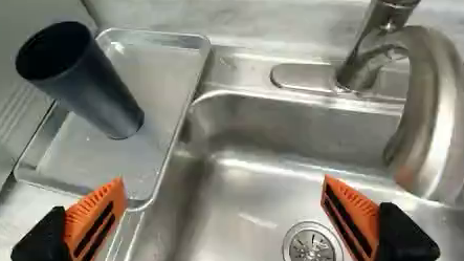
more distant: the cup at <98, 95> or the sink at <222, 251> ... the sink
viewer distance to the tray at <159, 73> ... 0.463 meters
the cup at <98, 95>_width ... 0.078 meters
